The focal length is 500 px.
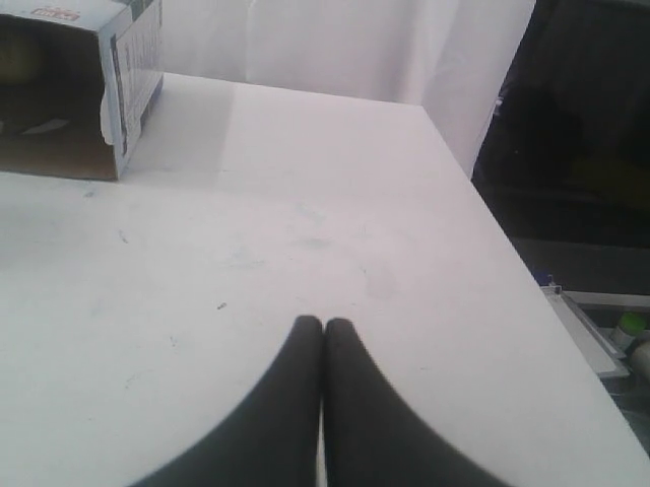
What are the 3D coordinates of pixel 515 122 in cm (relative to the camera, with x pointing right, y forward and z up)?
(75.5, 198.3, 40.3)

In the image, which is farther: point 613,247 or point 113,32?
point 613,247

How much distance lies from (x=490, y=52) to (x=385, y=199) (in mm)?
495

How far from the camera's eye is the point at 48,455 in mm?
250

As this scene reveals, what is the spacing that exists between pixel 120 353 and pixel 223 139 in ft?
1.129

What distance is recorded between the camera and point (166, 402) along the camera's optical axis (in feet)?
0.943

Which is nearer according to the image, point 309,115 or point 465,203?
point 465,203

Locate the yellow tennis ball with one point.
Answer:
[17, 60]

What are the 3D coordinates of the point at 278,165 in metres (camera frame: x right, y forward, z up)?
(-0.051, 0.570, 0.067)

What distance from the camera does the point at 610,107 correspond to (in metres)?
1.968

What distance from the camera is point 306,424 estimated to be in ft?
0.244

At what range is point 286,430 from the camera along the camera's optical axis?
0.071 m

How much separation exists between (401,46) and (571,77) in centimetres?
131.7

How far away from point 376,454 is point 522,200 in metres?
2.425

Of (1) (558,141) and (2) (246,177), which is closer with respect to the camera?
(2) (246,177)

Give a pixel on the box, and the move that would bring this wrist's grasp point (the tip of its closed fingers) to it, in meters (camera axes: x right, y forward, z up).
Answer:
[133, 61], offset (-0.186, 0.374, 0.192)

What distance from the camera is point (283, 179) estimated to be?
1.783 feet

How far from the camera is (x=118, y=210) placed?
440 mm

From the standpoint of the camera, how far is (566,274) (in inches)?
73.21
